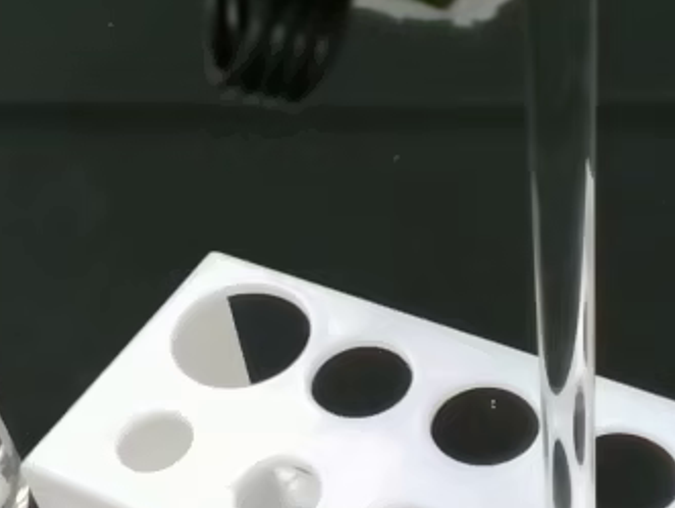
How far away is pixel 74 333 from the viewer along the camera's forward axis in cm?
41.1

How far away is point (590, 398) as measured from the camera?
24.8cm

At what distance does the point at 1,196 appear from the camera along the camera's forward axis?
0.469 metres

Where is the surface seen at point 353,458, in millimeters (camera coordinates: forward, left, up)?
(246, -3, -41)

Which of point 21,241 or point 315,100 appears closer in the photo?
point 21,241

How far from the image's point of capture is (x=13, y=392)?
394mm

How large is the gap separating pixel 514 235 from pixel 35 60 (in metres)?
0.234

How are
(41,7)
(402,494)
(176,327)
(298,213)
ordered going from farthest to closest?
(41,7) → (298,213) → (176,327) → (402,494)

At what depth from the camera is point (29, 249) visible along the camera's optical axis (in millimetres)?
444

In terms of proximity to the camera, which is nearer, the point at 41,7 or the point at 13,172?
the point at 13,172

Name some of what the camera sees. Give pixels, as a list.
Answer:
- upright rod (567, 290)

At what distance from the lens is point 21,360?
1.327 ft

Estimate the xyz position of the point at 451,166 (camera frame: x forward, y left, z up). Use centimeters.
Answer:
(45.0, -4.1, 3.2)

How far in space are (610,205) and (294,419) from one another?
0.204 metres

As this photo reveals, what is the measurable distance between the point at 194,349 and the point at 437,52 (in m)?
0.255

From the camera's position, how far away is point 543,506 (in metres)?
0.234

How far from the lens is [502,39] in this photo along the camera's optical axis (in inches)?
19.85

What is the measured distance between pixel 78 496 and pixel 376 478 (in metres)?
0.061
